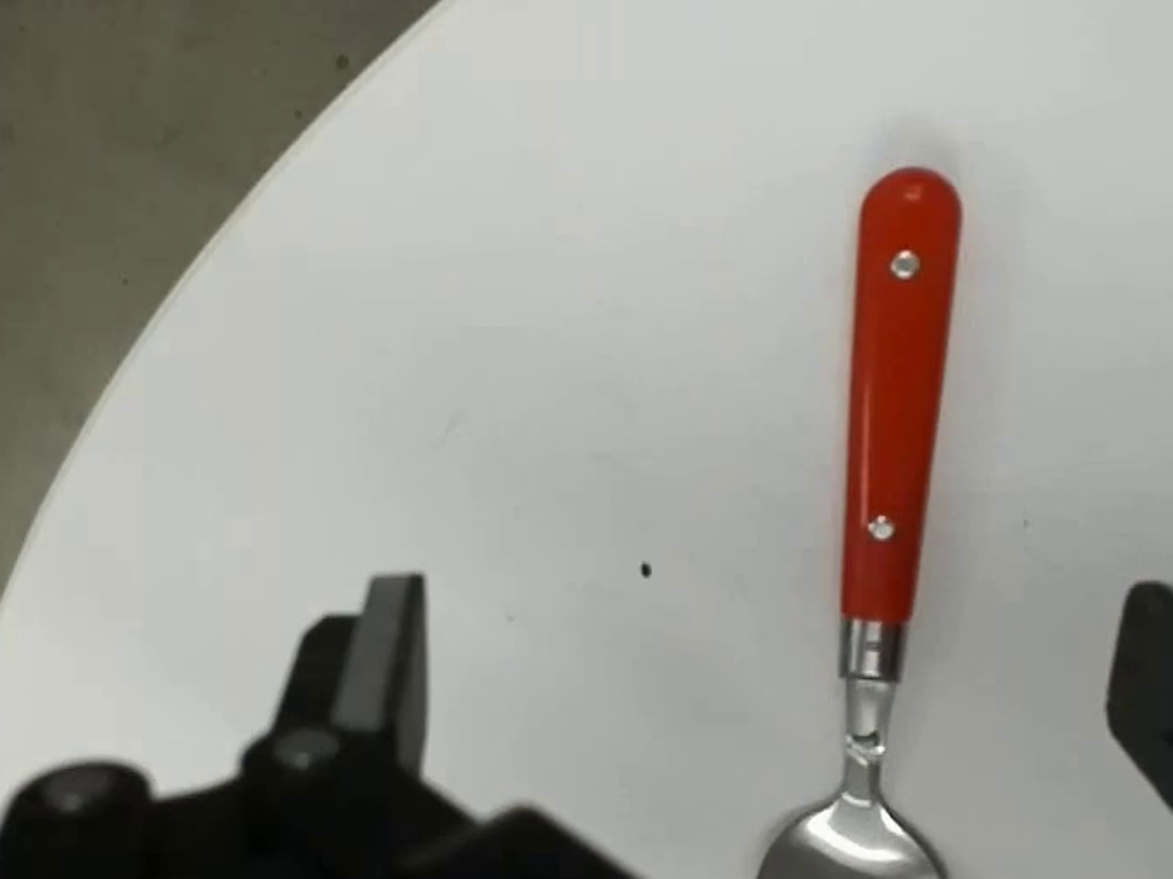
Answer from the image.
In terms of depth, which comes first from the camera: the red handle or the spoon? Between the red handle and the spoon, the one closer to the camera is the red handle.
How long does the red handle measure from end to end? Based on the photo, the length of the red handle is estimated at 8.7 cm.
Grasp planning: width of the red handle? A grasp on the red handle requires a jaw opening of about 1.6 cm.
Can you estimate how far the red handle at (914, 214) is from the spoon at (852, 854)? Between the spoon at (852, 854) and the red handle at (914, 214), the distance is 13.8 cm.
